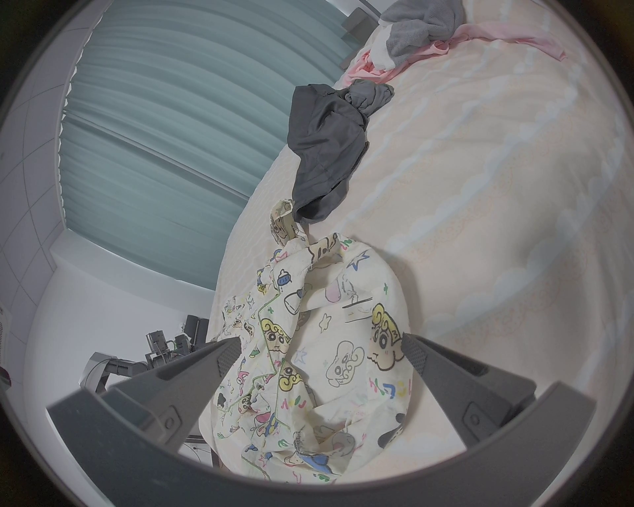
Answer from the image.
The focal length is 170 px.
lens-to-surface at (255, 359) distance: 25 cm
measured distance the surface at (255, 359) to the surface at (256, 272): 24 cm
the surface at (402, 320) to the surface at (263, 363) dist: 21 cm
lens-to-surface at (402, 320) distance: 11 cm
the surface at (397, 305) observed depth: 11 cm
spatial distance the surface at (397, 305) to the surface at (226, 165): 158 cm
farther from lens, the surface at (263, 363) or the surface at (256, 272): The surface at (256, 272)
the surface at (226, 165) depth: 122 cm
